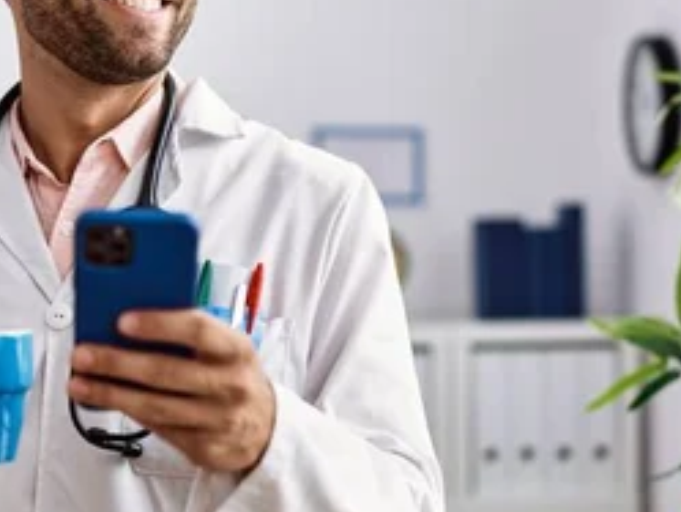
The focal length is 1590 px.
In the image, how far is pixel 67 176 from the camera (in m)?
1.56

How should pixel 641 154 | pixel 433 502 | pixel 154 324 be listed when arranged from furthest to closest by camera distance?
pixel 641 154
pixel 433 502
pixel 154 324

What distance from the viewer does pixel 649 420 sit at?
12.5ft

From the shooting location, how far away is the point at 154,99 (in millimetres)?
1569

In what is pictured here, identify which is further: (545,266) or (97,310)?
(545,266)

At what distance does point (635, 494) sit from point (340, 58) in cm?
132

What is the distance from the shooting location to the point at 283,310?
146cm

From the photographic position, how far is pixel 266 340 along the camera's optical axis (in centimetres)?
142

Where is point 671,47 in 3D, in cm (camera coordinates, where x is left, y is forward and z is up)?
(-75, 361, 47)

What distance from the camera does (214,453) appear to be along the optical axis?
3.85 feet

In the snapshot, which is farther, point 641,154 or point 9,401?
point 641,154

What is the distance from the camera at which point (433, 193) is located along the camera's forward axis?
4123 millimetres

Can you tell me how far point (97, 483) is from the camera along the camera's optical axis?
1392mm

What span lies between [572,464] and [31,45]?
8.01ft

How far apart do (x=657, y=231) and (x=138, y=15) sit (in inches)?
97.3

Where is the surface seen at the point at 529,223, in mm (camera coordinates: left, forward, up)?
(-496, 4180, 86)

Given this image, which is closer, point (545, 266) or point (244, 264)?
point (244, 264)

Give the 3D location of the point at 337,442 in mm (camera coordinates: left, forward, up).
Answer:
(2, 1274, -149)

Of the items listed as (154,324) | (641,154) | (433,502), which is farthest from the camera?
(641,154)

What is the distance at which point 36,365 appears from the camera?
1425 mm

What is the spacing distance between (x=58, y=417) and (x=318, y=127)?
2698 millimetres

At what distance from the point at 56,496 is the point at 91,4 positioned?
0.45 meters

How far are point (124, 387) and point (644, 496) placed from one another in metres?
2.86
